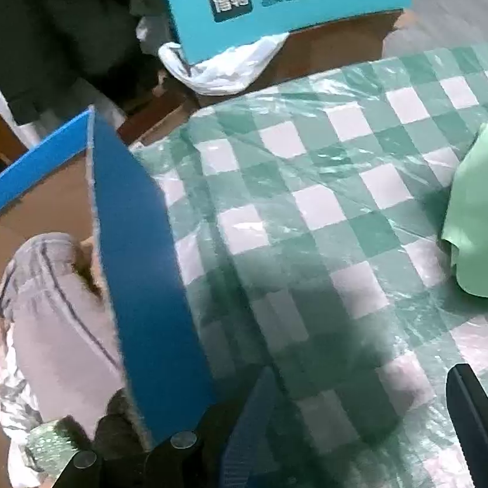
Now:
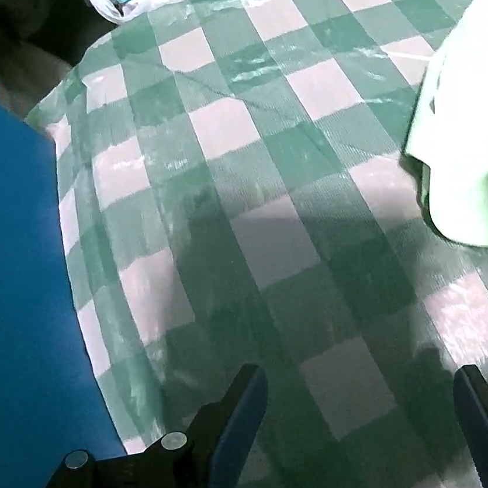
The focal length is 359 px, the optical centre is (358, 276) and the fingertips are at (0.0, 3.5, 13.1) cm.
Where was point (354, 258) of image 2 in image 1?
[409, 303]
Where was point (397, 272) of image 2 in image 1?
[434, 313]
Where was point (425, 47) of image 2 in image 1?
[453, 157]
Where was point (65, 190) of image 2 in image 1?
[183, 234]
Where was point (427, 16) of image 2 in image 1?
[454, 129]
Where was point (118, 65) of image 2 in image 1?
[226, 140]
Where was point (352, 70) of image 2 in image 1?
[404, 174]
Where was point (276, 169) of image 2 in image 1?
[358, 242]
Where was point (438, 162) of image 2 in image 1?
[464, 246]
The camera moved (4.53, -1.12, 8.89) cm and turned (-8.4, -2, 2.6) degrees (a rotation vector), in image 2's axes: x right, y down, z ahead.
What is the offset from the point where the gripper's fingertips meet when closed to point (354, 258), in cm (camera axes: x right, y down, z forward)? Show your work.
Same point in image 1: (409, 303)
Lens distortion: small
Without the rotation = (409, 303) rotated by (8.4, 2, -2.6) degrees = (422, 248)
Disparity in x = 422 - 354 = 68 px
Pixels from centre = 422 - 358 = 64 px
Depth = (focal length * move right - pixels from centre * move ahead) / disparity = (359 * 4.53 - 64 * 8.89) / 68 = (1626.27 - 568.96) / 68 = 1057.31 / 68 = 15.5 cm
Right of the camera = (x - centre x) * depth / focal length = (354 - 358) * 15.5 / 359 = -0.2 cm
Down from the camera = (y - centre y) * depth / focal length = (258 - 276) * 15.5 / 359 = -0.8 cm
From the fingertips = (right, down, depth) - fingertips = (-0.2, -0.8, 15.5) - (0.0, 3.5, 13.1) = (-0.2, -4.3, 2.4) cm
Between the fingers? no
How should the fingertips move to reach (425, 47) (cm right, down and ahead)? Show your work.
Same point in image 1: (453, 157)
Lens distortion: too large to triangulate
Depth ≈ 18.0 cm
Right of the camera ≈ 4.0 cm
Down from the camera ≈ -13.7 cm
From the fingertips = (right, down, depth) - fingertips = (4.0, -13.7, 18.0) - (0.0, 3.5, 13.1) = (4.0, -17.2, 4.9) cm
Between the fingers? no
